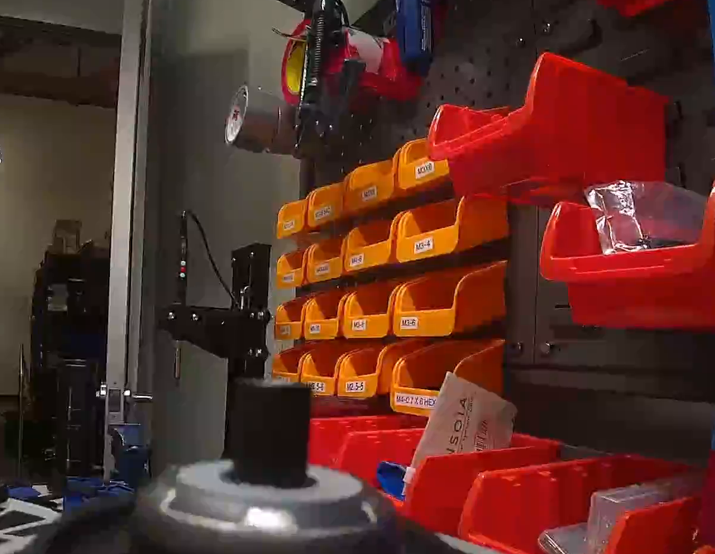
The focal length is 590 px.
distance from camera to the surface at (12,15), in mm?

2171 millimetres

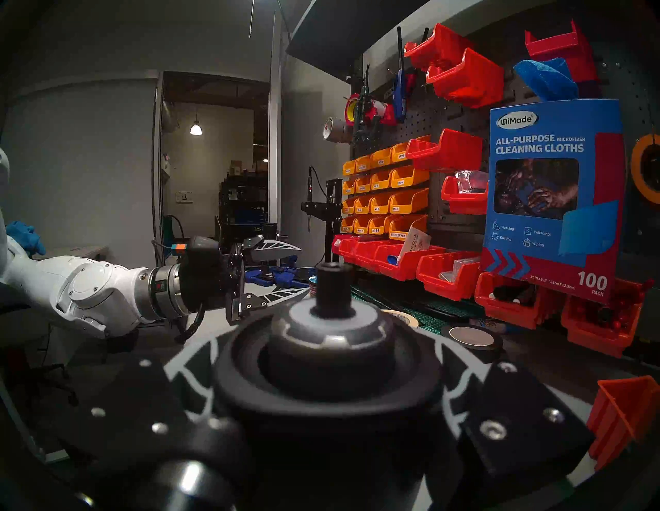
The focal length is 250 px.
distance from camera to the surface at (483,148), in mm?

544 millimetres

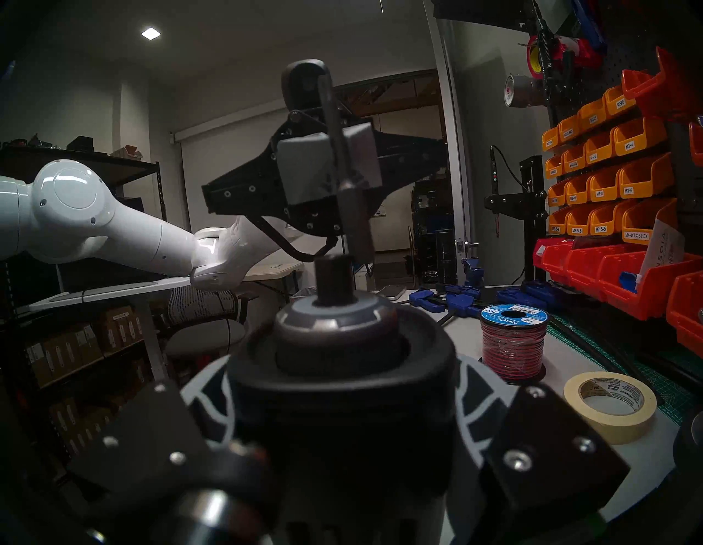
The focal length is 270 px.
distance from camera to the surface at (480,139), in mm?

1548 millimetres

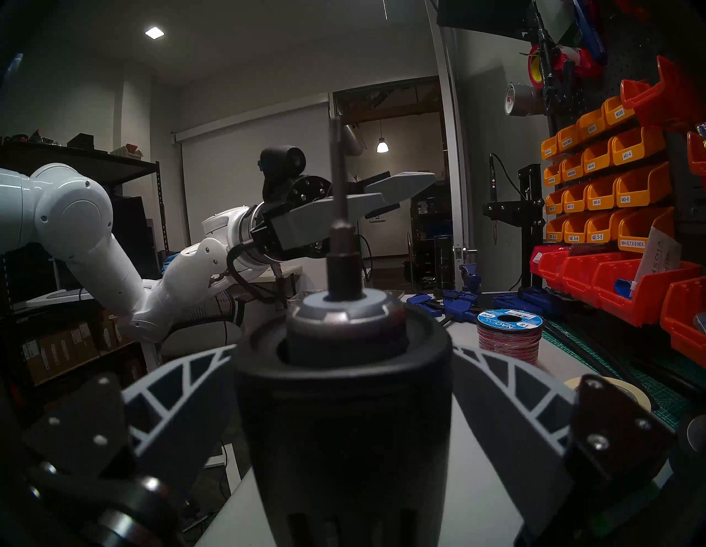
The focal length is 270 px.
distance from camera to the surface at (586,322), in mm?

483 millimetres

